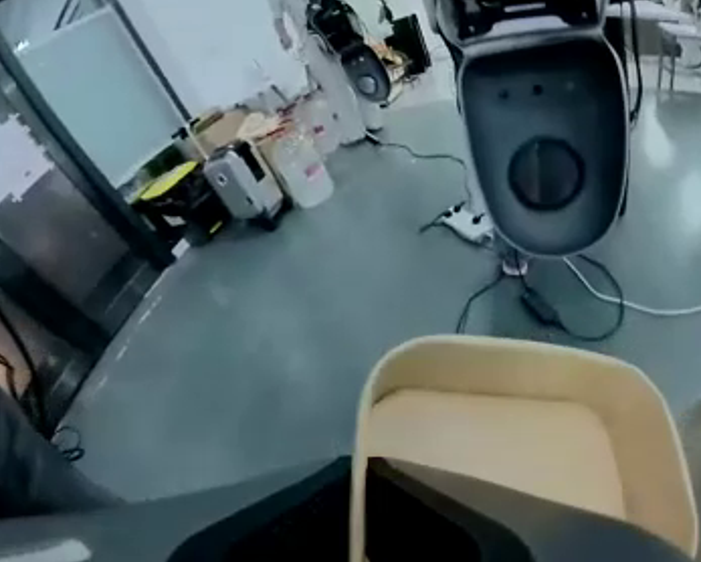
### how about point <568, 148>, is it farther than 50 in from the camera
No.

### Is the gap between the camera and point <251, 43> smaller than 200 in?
Yes.

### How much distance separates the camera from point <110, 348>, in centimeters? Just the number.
184.9

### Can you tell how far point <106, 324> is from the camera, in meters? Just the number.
1.886

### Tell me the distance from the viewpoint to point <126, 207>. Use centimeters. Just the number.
198.4

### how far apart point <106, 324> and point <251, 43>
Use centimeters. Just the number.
259.4

